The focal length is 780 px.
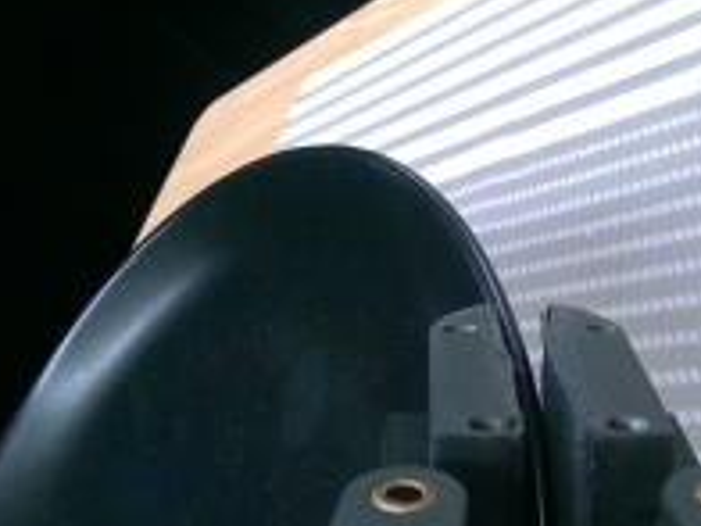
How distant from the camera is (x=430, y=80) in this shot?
1.397ft

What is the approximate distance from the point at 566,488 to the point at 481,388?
0.046 ft

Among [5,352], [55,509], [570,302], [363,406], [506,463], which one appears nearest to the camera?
[506,463]

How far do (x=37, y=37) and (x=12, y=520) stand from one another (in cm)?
120.5

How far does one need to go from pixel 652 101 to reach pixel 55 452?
230 mm

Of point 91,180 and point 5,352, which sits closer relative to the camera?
point 5,352

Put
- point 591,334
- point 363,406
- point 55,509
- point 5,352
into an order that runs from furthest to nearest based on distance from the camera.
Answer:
1. point 5,352
2. point 55,509
3. point 363,406
4. point 591,334

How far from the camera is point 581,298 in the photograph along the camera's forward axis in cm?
25.6

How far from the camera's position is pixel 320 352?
0.572 feet

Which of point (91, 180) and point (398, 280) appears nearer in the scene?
point (398, 280)

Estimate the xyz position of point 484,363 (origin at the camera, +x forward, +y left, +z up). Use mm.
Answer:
(89, -16, -12)

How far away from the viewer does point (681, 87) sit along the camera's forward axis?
27.5 cm

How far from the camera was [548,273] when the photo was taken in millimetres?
275

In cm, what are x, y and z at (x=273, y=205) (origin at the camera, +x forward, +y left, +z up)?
(19.5, 1.8, 1.4)

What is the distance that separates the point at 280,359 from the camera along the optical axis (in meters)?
0.184

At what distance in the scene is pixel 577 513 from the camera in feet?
0.243

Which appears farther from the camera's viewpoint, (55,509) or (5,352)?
(5,352)

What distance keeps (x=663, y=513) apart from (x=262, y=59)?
1527 millimetres

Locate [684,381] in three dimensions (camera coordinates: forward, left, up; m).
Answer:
(0.208, -0.095, -0.033)

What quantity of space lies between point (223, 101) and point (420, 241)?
566 mm

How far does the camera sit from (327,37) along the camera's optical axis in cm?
58.6

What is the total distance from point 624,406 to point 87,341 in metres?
0.179

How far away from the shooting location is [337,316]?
6.86 inches
